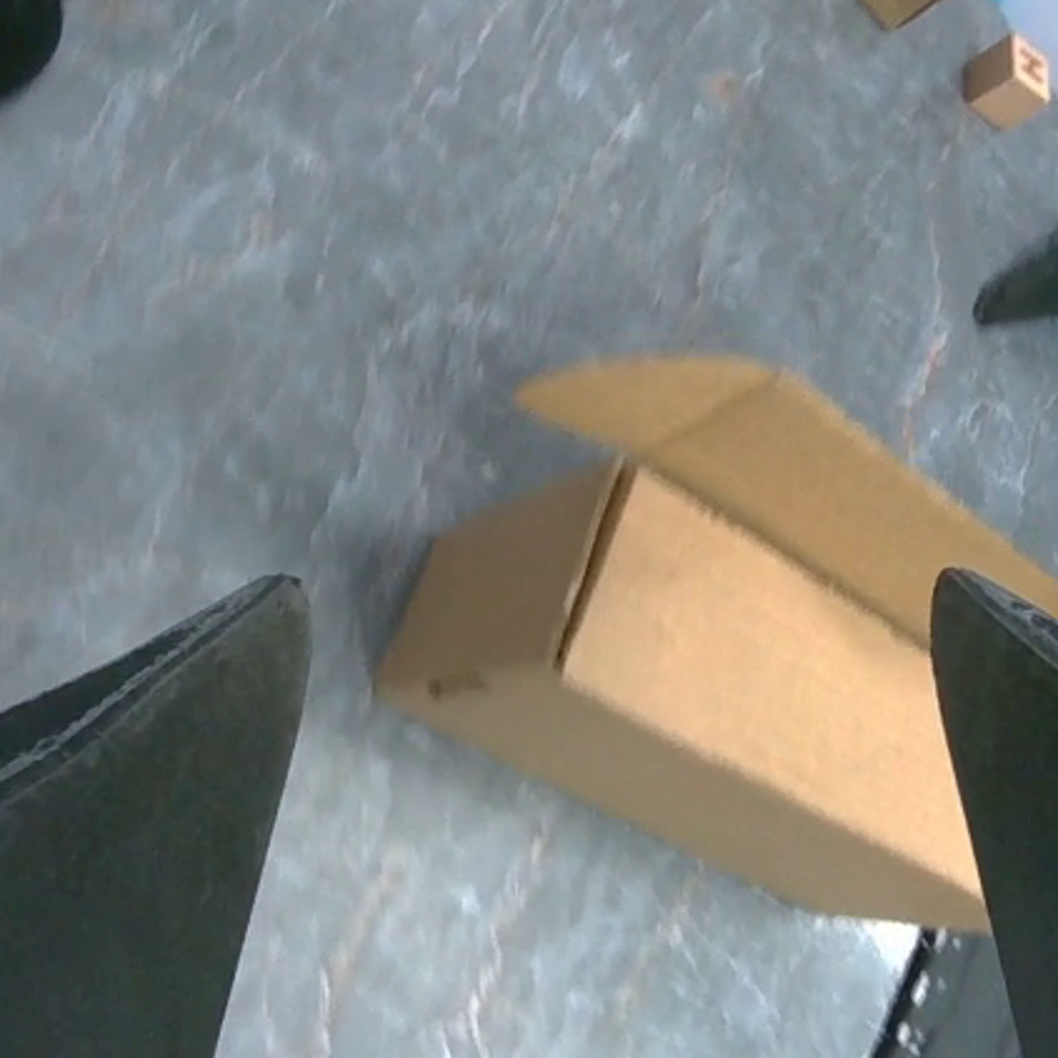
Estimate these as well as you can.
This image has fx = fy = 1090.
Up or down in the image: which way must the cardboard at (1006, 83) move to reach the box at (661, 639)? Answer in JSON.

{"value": "down"}

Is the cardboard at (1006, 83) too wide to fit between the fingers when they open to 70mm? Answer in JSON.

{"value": false}

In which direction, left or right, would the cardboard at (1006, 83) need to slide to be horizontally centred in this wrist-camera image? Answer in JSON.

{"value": "left"}

